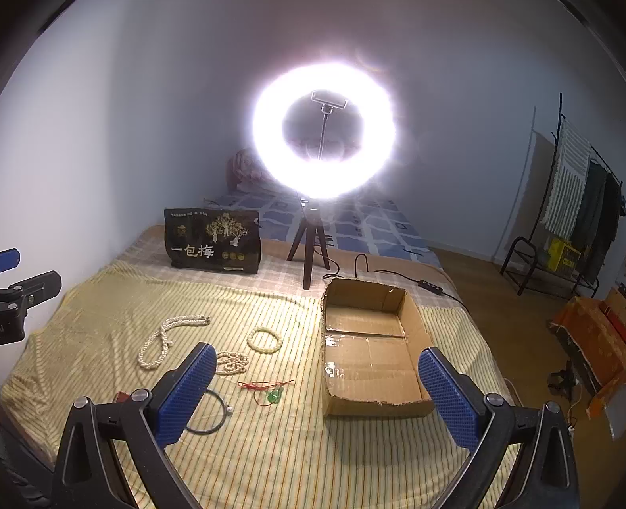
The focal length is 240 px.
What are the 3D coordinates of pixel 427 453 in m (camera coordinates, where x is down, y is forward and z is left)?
(0.263, 0.218, -0.155)

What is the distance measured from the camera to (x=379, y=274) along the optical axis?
645 mm

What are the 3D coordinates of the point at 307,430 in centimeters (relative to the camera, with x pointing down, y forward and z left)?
(22.4, 25.4, 0.7)

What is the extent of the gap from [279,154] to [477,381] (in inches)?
22.96

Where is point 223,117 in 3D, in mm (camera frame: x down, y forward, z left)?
(-687, 1015, 439)

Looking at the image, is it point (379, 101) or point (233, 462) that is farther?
point (379, 101)

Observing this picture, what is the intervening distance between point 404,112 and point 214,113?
1.257 meters

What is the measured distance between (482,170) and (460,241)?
657 mm

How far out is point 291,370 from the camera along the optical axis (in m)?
0.340

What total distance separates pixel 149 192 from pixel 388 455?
2.924 ft

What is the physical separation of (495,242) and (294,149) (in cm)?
215.2

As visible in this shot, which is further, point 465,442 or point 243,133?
point 243,133

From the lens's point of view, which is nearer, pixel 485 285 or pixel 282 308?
pixel 282 308

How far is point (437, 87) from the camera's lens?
4.280 ft

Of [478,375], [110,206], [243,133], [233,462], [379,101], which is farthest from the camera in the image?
[243,133]

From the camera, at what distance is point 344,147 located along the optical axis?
0.465 metres

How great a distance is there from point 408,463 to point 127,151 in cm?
90.5

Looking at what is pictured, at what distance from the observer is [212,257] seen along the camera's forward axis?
539mm

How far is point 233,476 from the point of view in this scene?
0.589 feet

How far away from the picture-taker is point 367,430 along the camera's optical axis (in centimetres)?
25.7

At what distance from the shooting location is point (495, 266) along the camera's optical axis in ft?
5.790

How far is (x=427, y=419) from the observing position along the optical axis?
0.886 ft

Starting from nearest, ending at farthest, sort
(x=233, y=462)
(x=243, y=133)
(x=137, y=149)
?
1. (x=233, y=462)
2. (x=137, y=149)
3. (x=243, y=133)
